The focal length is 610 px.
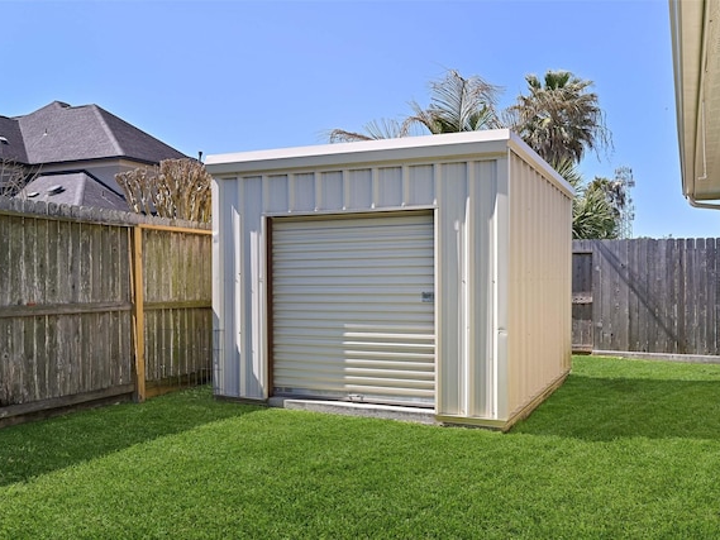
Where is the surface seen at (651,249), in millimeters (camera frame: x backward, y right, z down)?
(-9392, 4526, -315)

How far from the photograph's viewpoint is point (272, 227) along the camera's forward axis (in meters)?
6.12

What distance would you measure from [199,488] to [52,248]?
121 inches

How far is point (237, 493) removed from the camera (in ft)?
11.5

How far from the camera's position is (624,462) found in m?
4.05

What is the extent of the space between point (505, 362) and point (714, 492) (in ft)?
5.80

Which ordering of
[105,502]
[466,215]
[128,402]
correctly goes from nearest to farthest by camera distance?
[105,502] → [466,215] → [128,402]

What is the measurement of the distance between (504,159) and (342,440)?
8.47ft

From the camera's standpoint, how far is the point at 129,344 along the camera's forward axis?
636 cm

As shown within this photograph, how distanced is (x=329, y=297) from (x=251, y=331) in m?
0.89

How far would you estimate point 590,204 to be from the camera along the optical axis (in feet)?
43.5

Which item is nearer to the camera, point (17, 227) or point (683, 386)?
point (17, 227)

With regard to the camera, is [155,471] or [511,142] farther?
[511,142]

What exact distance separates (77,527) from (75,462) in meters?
1.17

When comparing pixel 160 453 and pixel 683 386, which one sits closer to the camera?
pixel 160 453

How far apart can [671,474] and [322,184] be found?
144 inches

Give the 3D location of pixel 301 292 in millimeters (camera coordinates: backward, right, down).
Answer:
(-6024, -574, 225)

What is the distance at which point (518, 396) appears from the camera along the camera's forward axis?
5314 mm

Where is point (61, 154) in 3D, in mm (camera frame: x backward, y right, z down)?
(-17384, -8474, -3270)

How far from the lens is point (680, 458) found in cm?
411

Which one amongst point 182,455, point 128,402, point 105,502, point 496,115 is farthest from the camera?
point 496,115

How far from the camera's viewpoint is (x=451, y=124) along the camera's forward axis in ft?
35.8

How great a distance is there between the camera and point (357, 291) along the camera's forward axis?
5755mm
